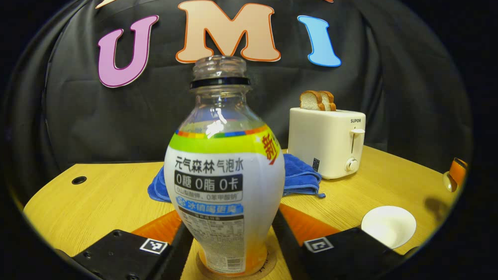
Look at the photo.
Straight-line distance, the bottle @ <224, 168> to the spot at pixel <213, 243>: 7 cm.
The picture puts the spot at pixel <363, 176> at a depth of 31 cm.
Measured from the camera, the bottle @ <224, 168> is 7 cm away.
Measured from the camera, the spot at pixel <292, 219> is 11 cm away.
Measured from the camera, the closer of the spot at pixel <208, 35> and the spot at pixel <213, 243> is the spot at pixel <213, 243>.
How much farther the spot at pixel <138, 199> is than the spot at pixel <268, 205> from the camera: 15 cm.
